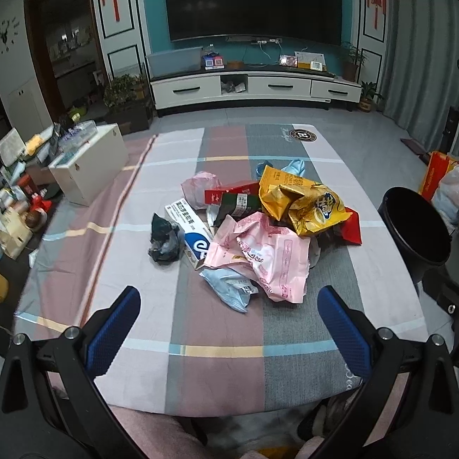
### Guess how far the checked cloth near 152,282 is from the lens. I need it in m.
Approximately 0.313 m

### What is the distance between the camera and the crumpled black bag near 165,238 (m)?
Approximately 0.309 m

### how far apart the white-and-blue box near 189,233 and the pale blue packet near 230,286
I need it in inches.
Approximately 4.4 in

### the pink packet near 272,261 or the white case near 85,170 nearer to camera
The pink packet

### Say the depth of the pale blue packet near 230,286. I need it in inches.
Approximately 10.9 in

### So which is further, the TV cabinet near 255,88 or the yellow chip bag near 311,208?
The TV cabinet

